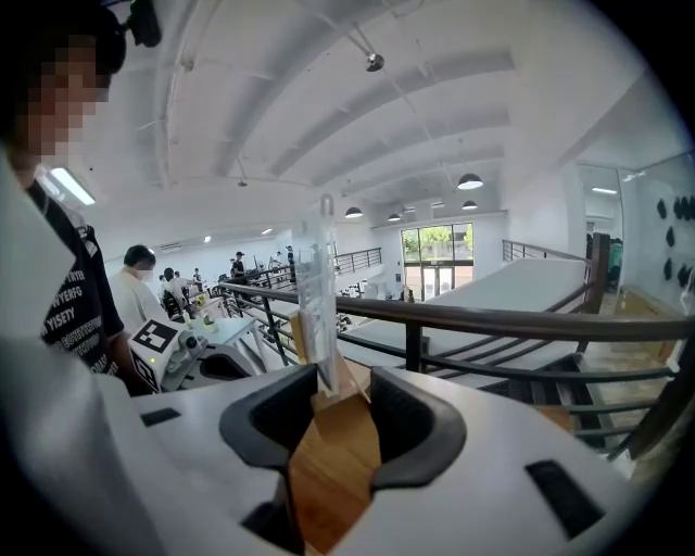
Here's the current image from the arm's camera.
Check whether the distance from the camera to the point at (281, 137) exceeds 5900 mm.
no
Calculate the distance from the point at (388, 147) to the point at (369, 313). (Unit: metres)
around 4.364 m
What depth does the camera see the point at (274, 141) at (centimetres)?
around 257.5 cm
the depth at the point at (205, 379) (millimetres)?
around 155 mm
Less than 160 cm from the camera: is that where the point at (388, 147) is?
no
